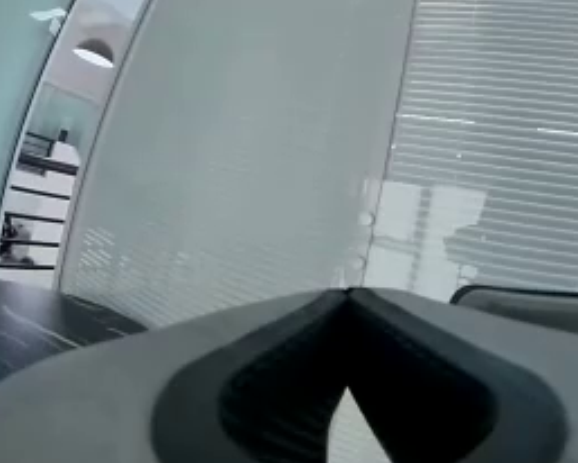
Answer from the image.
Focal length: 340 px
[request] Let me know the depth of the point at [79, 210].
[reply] about 50.2 inches
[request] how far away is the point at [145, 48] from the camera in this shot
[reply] about 46.6 inches
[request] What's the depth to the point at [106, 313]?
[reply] about 40.5 inches
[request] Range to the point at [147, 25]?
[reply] about 47.1 inches
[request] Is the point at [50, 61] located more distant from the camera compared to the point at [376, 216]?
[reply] yep
